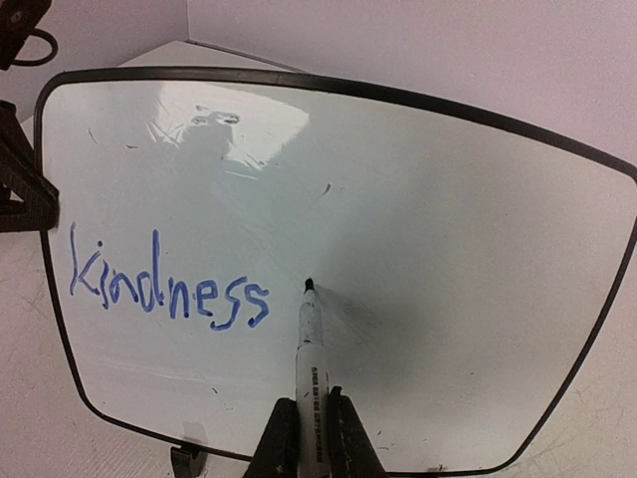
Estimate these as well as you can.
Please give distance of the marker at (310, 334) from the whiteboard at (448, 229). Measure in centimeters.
6.3
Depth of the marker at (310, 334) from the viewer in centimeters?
11.0
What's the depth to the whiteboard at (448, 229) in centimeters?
12.1
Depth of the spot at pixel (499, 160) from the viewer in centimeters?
11.0
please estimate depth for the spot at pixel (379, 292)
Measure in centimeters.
13.2
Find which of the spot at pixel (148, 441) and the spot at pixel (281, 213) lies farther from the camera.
spot at pixel (148, 441)
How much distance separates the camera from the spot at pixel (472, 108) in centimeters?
10.5
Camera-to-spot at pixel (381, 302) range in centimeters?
13.4
